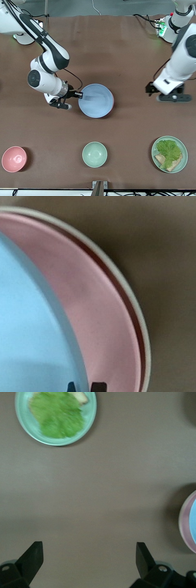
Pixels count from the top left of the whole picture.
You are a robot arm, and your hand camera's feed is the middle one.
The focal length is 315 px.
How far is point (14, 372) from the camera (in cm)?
20.4
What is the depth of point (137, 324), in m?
0.205
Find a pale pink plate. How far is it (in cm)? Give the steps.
Pixel: (91, 317)
Opposite edges: (25, 208), (146, 390)
Size in the image = sqrt((146 - 25)^2 + (390 - 208)^2) = 219 px
Actual size ≈ 14.4 cm
Depth = focal length * actual size / size in the image = 315 * 14.4 / 219 = 20.7 cm
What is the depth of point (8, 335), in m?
0.198
